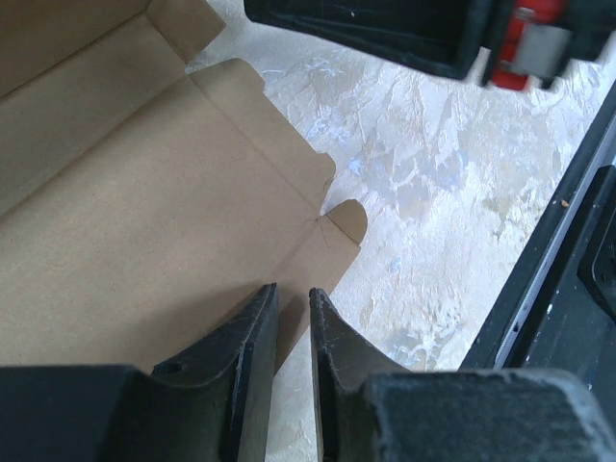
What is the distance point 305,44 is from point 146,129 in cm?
8.9

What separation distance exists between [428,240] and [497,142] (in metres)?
0.100

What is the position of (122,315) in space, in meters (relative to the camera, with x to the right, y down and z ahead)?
(-0.066, 0.028, 0.128)

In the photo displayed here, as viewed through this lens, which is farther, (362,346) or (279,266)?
(279,266)

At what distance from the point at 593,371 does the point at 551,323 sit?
2.14 inches

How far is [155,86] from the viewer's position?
0.141 m

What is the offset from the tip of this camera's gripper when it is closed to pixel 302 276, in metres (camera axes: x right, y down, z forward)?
(0.003, -0.006, 0.016)

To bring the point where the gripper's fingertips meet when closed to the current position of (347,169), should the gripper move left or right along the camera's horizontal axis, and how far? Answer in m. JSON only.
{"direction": "right", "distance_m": 0.025}

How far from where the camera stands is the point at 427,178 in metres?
0.213

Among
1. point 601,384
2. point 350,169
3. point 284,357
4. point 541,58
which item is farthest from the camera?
point 601,384

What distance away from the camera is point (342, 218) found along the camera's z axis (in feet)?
0.583

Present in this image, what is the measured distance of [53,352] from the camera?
4.60 inches

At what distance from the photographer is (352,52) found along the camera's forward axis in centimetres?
19.6

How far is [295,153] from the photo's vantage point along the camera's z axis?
17.0 centimetres

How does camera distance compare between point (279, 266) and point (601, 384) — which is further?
point (601, 384)

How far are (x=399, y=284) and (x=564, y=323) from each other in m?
0.153

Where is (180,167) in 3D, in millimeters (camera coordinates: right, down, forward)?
(-51, -25, 143)

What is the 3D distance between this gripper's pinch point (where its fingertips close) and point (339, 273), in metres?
0.033

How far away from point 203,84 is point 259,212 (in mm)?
56

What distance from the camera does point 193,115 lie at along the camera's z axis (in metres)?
0.148

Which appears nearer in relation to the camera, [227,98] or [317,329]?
[317,329]

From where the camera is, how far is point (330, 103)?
0.184m

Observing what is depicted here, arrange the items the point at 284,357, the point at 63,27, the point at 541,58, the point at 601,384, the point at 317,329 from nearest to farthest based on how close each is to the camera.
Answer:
1. the point at 541,58
2. the point at 317,329
3. the point at 63,27
4. the point at 284,357
5. the point at 601,384

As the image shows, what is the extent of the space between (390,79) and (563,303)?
0.654 ft

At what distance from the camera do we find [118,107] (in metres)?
0.134

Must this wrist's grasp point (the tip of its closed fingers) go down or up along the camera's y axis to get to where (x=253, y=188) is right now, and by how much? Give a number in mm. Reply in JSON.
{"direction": "up", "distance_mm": 44}

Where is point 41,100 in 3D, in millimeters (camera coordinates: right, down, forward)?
(-89, -44, 122)
